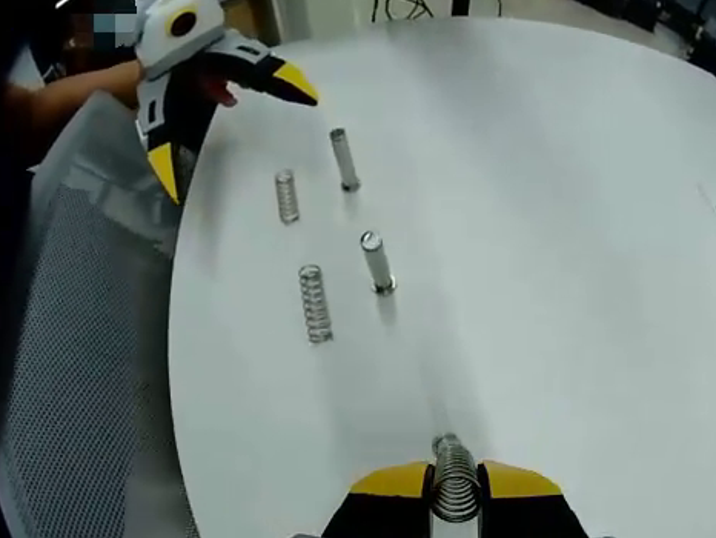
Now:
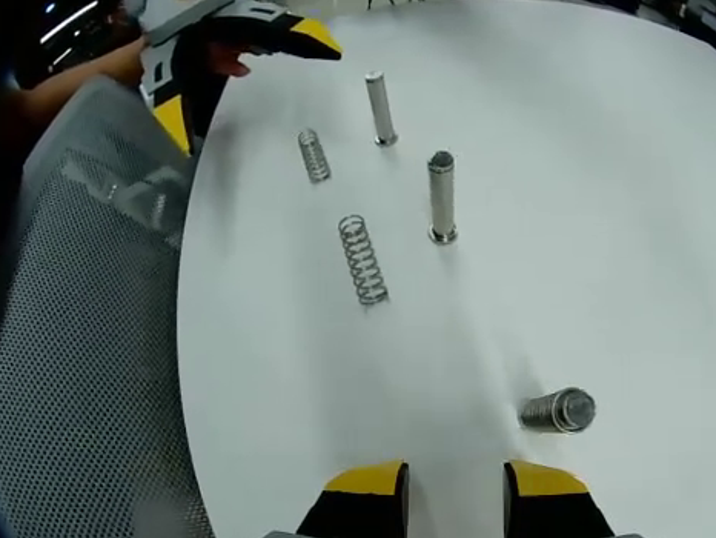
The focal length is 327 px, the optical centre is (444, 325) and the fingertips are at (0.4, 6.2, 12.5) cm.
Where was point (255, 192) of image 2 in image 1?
[237, 224]
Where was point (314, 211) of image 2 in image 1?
[282, 251]
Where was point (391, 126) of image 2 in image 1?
[353, 175]
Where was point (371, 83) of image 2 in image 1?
[335, 137]
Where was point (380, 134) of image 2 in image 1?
[344, 181]
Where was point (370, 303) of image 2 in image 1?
[317, 341]
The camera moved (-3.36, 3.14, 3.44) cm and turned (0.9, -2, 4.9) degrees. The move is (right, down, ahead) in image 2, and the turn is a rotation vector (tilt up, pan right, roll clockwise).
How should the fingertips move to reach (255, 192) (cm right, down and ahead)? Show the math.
Same point in image 1: (237, 224)
Lens distortion: too large to triangulate
Depth ≈ 19.7 cm
Right of the camera ≈ -13.9 cm
Down from the camera ≈ -9.8 cm
Offset = (right, down, depth) - fingertips = (-13.9, -9.8, 19.7) - (0.4, 6.2, 12.5) = (-14.3, -16.0, 7.2) cm
Would the fingertips close on that exact spot? no
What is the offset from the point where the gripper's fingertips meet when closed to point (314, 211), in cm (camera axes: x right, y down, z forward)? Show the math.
Same point in image 1: (282, 251)
Lens distortion: too large to triangulate
Depth ≈ 18.8 cm
Right of the camera ≈ -8.3 cm
Down from the camera ≈ -7.3 cm
Offset = (right, down, depth) - fingertips = (-8.3, -7.3, 18.8) - (0.4, 6.2, 12.5) = (-8.7, -13.5, 6.3) cm
Would the fingertips close on that exact spot? no
